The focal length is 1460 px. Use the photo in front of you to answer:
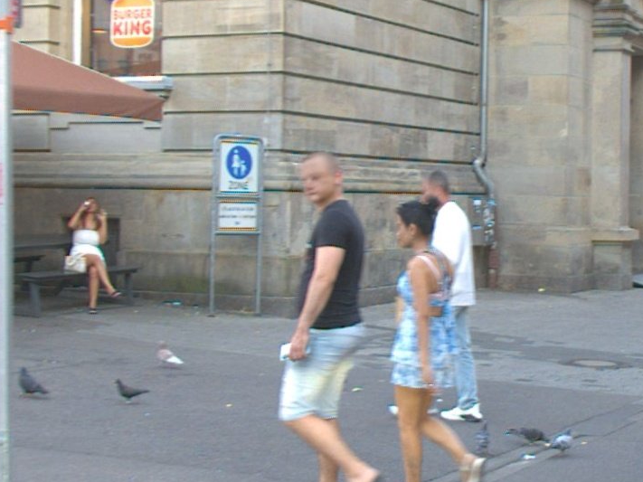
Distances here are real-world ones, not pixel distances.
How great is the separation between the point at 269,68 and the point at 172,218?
221 cm

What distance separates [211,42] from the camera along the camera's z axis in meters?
18.8

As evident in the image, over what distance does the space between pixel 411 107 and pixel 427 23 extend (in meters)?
1.36

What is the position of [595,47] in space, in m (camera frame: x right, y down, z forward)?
(4.57, -3.10, 24.08)

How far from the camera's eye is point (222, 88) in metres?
18.7

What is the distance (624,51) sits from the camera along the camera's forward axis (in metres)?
23.9

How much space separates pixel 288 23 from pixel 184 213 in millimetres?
2634

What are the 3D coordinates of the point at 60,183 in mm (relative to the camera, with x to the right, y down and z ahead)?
(-3409, -733, 19679)

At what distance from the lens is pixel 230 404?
11285 mm

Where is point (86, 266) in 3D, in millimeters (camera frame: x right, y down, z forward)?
(-2683, 273, 17221)

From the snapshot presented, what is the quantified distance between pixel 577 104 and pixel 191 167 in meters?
7.46

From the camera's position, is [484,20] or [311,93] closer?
[311,93]

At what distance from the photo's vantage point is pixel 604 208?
79.1ft

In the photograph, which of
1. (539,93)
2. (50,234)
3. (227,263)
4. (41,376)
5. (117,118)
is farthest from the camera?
(539,93)

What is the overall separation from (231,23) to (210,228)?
8.15ft

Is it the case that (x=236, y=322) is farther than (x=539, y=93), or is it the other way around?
(x=539, y=93)

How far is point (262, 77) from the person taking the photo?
60.6ft

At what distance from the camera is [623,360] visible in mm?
14961

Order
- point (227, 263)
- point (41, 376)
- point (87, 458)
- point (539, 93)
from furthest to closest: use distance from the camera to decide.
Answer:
1. point (539, 93)
2. point (227, 263)
3. point (41, 376)
4. point (87, 458)

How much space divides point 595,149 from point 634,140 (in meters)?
3.20

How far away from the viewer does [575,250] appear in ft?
76.1

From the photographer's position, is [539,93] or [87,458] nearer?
[87,458]

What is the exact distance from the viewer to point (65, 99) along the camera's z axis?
16204 mm
